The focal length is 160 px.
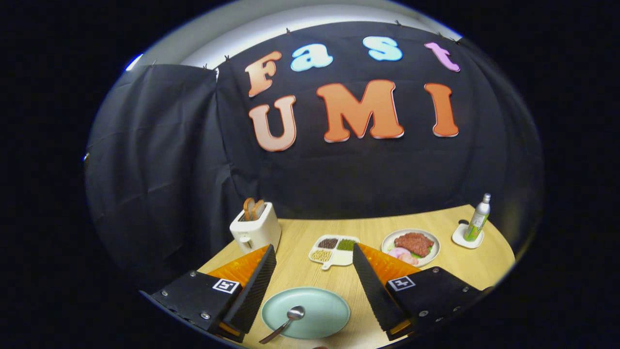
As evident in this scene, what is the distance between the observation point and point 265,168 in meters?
0.821

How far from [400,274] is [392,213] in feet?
2.262

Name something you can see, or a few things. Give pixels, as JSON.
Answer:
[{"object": "silver-grey spoon", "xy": [286, 322]}, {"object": "white coaster", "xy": [460, 238]}]

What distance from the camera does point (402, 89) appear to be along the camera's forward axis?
1.535 feet

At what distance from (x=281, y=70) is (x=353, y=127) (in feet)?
1.618

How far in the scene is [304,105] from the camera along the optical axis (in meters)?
0.628

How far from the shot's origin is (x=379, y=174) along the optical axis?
64.0 cm

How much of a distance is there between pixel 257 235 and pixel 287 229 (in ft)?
0.965

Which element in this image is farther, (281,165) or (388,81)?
(281,165)

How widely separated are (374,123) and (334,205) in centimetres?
46.7

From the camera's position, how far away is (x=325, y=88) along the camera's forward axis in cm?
56.8

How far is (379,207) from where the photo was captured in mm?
692

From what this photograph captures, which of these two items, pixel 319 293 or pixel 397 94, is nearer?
pixel 319 293

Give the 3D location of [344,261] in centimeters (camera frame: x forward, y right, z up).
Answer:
(42.7, 9.3, -28.8)

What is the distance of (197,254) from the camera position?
687 mm

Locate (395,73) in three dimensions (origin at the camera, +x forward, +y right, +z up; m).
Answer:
(0.445, 0.337, 0.510)

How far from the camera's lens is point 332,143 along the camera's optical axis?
2.155ft
